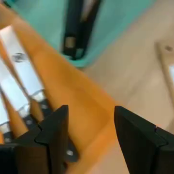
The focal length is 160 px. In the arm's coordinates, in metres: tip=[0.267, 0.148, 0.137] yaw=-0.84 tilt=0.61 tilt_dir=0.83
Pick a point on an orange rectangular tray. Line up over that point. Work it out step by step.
Orange rectangular tray: pixel (81, 103)
Spot straight below the gripper: (90, 123)
Gap right in the picture ≈ -0.014 m
Gap up in the picture ≈ 0.030 m
Picture right, in the arm's axes = (cos(yaw), sin(yaw)) = (cos(-0.84), sin(-0.84)) = (0.667, -0.745)
Picture up, in the arm's axes = (-sin(yaw), cos(yaw)) = (0.745, 0.667)
Move = gap right × picture right + gap up × picture up = -0.014 × (0.667, -0.745) + 0.030 × (0.745, 0.667) = (0.013, 0.030) m
Target = tip + move = (0.267, 0.148) + (0.013, 0.030) = (0.280, 0.178) m
Distance to move = √(0.013² + 0.030²) = 0.033 m
Already lined up (within 0.02 m)? 0.033 ≥ 0.02, so no
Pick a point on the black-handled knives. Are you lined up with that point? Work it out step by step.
Black-handled knives: pixel (14, 84)
Spot straight below the gripper: (90, 123)
Gap right in the picture ≈ -0.119 m
Gap up in the picture ≈ 0.061 m
Picture right, in the arm's axes = (cos(yaw), sin(yaw)) = (cos(-0.84), sin(-0.84)) = (0.667, -0.745)
Picture up, in the arm's axes = (-sin(yaw), cos(yaw)) = (0.745, 0.667)
Move = gap right × picture right + gap up × picture up = -0.119 × (0.667, -0.745) + 0.061 × (0.745, 0.667) = (-0.034, 0.129) m
Target = tip + move = (0.267, 0.148) + (-0.034, 0.129) = (0.233, 0.277) m
Distance to move = √((-0.034)² + 0.129²) = 0.133 m
Lined up (within 0.02 m)? 0.133 ≥ 0.02, so no
